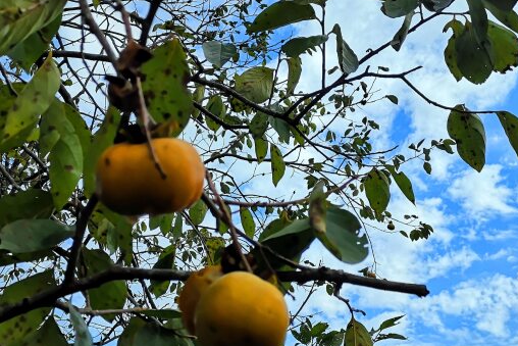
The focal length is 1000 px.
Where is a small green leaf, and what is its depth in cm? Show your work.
Position in the image: (167, 85)
Endpoints: (164, 43), (173, 133)
Apparent span = sqrt((173 - 164)^2 + (133 - 43)^2) = 90 px
Real span: about 6.4 cm
Depth = focal length * real span / apparent span = 1000 * 6.4 / 90 = 71.1 cm
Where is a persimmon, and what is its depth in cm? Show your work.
Position in the image: (146, 180)
Endpoints: (97, 182), (204, 171)
Apparent span = sqrt((204 - 97)^2 + (182 - 171)^2) = 108 px
Real span: about 6.7 cm
Depth = focal length * real span / apparent span = 1000 * 6.7 / 108 = 62.0 cm
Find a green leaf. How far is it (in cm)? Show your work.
Position in the image: (63, 154)
Endpoints: (58, 101), (66, 202)
Apparent span = sqrt((66 - 58)^2 + (202 - 101)^2) = 101 px
Real span: about 8.8 cm
Depth = focal length * real span / apparent span = 1000 * 8.8 / 101 = 87.1 cm
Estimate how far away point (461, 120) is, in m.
1.09
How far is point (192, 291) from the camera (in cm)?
70.2
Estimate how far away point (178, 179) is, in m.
0.62
